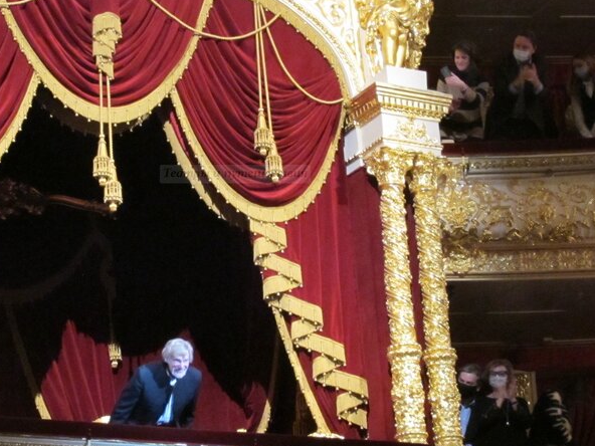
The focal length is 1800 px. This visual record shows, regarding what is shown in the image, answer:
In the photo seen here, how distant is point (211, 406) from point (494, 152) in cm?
297

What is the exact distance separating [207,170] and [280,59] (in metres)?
1.08

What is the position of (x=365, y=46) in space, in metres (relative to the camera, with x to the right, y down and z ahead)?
(0.48, -1.25, 12.76)

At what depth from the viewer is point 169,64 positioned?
1191cm

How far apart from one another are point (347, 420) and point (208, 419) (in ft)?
5.22

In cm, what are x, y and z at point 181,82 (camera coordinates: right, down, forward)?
(-78, -94, 1199)

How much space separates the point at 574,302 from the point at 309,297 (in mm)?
3677

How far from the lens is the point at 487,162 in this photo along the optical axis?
13.9m

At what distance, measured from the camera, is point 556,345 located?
15.9 m

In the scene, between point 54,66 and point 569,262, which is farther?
point 569,262

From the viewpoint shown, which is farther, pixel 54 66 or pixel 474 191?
pixel 474 191

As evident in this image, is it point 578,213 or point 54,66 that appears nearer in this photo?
point 54,66

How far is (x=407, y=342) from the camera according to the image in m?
11.9

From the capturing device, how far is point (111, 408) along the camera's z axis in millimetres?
12964

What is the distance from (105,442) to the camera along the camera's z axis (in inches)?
392

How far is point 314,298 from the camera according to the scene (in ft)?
39.0

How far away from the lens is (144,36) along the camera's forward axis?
11880 mm

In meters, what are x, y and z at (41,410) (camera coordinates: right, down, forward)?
(-1.83, 1.34, 12.88)

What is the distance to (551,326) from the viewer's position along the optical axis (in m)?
15.5

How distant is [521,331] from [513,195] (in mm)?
2035

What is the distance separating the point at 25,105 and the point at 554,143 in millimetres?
4560
